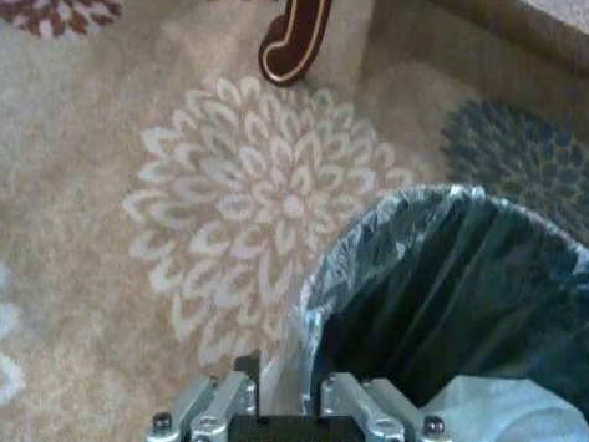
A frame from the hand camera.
(1) What's the depth of the spot at 417,270 in this frame in cm?
Solution: 24.3 cm
(2) The spot at 37,90 is further than the spot at 183,364 by how much in cm?
Solution: 12.0 cm
(3) Depth of the spot at 92,204 from the viewer in cm?
Solution: 49.7 cm
(4) In terms of depth, which comes first from the camera: the spot at 90,94 or the spot at 123,18?
Solution: the spot at 90,94
(5) How far back from the lens is the spot at 252,128 in cm?
Solution: 63.7 cm
